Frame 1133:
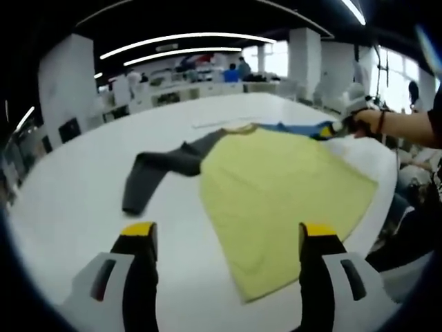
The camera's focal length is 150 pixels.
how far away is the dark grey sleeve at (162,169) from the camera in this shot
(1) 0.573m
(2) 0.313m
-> 2
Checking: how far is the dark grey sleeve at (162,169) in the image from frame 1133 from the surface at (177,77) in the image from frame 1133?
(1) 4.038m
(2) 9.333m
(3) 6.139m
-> 3
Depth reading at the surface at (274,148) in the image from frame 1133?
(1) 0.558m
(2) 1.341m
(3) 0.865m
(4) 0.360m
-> 4
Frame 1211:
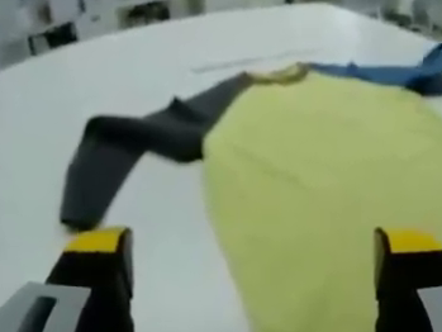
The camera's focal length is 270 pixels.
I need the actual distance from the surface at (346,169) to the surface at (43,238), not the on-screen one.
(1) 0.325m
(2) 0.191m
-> 1
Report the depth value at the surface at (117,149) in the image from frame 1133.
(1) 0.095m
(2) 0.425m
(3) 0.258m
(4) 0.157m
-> 2
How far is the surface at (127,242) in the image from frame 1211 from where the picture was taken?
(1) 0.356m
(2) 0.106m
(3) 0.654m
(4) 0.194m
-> 2
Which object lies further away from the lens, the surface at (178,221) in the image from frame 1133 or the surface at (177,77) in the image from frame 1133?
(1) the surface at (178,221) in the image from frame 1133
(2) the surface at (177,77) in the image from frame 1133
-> 2
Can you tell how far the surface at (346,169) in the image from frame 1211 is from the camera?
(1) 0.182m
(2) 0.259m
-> 2
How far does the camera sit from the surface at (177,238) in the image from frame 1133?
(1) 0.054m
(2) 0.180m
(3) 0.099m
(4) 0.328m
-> 2
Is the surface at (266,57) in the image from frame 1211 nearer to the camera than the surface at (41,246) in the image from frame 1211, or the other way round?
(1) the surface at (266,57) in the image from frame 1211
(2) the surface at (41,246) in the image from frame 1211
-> 2
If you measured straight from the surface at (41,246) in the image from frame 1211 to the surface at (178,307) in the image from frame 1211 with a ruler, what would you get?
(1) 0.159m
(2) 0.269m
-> 1
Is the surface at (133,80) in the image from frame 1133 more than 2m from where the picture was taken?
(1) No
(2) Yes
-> 2
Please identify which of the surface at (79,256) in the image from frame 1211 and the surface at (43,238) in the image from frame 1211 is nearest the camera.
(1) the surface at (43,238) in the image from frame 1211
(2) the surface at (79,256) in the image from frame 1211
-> 2
